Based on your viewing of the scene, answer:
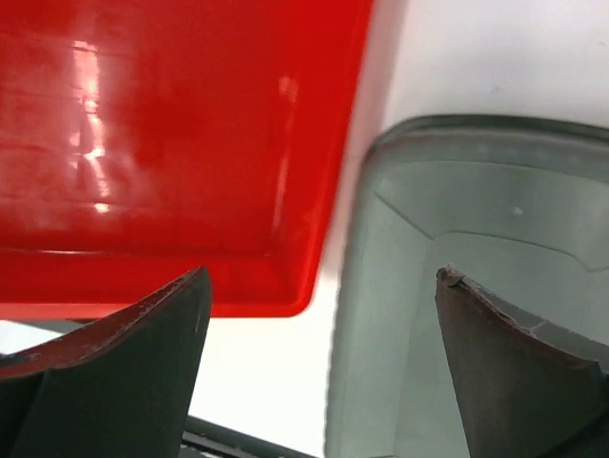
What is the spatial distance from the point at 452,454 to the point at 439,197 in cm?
19.2

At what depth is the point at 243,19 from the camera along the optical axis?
35.0 centimetres

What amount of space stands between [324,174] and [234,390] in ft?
0.923

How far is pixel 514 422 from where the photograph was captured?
8.7cm

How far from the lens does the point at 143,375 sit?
0.315 ft

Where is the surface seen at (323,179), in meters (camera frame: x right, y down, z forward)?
(0.015, -0.038, 0.342)

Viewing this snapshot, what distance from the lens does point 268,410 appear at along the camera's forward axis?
18.76 inches

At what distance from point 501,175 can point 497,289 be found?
0.075 m

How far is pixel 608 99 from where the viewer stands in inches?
11.31

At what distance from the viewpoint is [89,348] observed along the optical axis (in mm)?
84

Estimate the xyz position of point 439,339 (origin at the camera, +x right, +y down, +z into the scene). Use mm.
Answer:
(96, 79, 312)

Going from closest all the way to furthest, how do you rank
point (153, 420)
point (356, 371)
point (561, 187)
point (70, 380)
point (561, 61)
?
point (70, 380) < point (153, 420) < point (561, 187) < point (561, 61) < point (356, 371)

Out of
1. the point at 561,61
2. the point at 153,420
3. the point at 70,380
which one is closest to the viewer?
the point at 70,380

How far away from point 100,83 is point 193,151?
83 millimetres

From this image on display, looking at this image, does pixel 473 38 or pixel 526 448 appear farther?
pixel 473 38

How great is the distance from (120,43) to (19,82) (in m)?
0.076

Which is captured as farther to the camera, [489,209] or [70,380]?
[489,209]

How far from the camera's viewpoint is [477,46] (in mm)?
319

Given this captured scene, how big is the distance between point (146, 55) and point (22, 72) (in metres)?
0.087

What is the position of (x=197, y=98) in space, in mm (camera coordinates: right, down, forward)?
(-85, -104, 361)

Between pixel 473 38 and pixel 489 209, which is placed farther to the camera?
pixel 473 38

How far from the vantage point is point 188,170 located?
378mm

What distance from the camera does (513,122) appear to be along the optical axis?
315 mm
